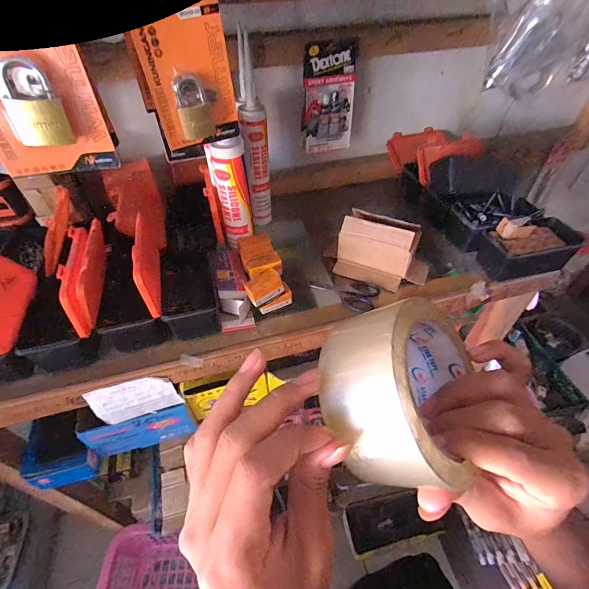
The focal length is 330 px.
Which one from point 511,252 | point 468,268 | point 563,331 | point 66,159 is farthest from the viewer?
point 563,331

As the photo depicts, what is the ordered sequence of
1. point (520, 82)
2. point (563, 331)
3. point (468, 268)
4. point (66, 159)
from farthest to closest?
point (563, 331)
point (468, 268)
point (520, 82)
point (66, 159)

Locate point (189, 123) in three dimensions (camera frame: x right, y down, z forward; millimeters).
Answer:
(-80, -131, 256)

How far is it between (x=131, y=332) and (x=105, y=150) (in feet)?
1.01

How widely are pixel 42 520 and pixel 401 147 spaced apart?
5.737 feet

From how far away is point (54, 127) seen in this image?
0.21m

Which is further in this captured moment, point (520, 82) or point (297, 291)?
point (297, 291)

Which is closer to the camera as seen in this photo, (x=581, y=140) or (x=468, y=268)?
(x=468, y=268)

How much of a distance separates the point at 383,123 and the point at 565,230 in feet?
1.37

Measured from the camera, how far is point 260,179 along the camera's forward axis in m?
0.62

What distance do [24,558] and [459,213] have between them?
174.7 centimetres

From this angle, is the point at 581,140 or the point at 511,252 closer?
the point at 511,252

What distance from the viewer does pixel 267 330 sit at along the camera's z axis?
50.6cm

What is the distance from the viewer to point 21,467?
573mm

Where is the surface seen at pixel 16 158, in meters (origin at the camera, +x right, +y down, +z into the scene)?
(-0.182, -0.089, 0.219)

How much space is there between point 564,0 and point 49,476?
0.99 meters

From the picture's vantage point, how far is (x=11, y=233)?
2.049ft

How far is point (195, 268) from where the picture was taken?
1.763ft

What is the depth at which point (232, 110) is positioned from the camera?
0.27 m

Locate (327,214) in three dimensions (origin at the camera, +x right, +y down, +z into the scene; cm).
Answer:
(8.1, -19.4, 81.2)

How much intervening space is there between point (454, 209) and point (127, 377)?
60.3 centimetres

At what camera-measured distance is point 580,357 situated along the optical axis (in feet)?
3.21

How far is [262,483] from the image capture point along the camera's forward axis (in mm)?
141
